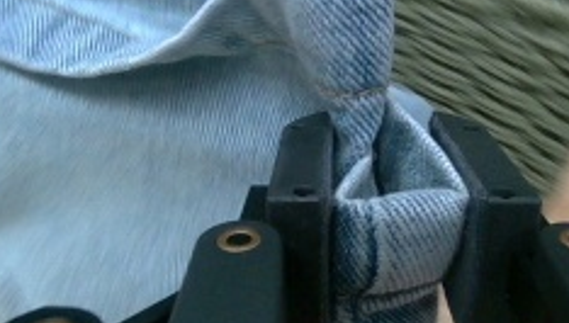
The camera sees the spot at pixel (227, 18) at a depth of 0.121 m.
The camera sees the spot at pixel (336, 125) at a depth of 0.098 m.
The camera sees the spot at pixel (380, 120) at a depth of 0.097 m.
